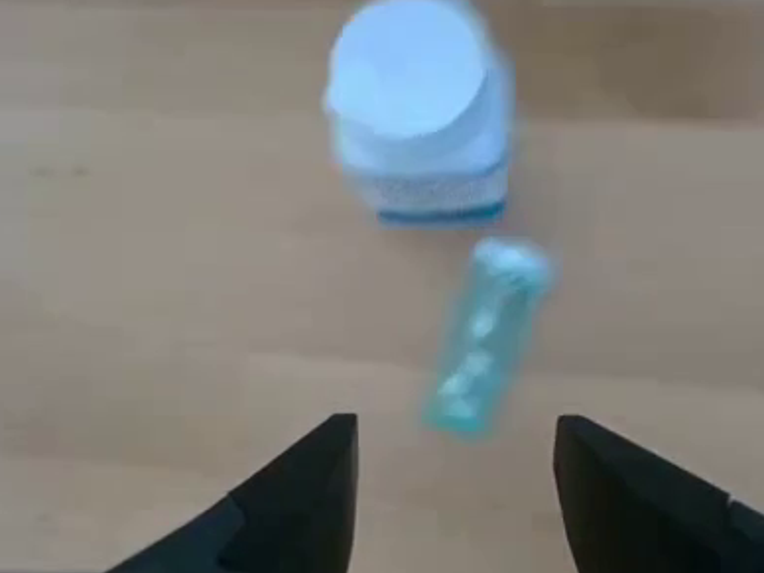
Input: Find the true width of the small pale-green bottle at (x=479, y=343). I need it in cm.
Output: That'd be about 2.6 cm.
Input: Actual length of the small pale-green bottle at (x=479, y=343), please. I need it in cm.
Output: 6.9 cm, roughly.
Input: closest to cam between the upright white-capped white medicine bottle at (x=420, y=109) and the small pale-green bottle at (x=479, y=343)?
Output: Pretty sure it's the upright white-capped white medicine bottle.
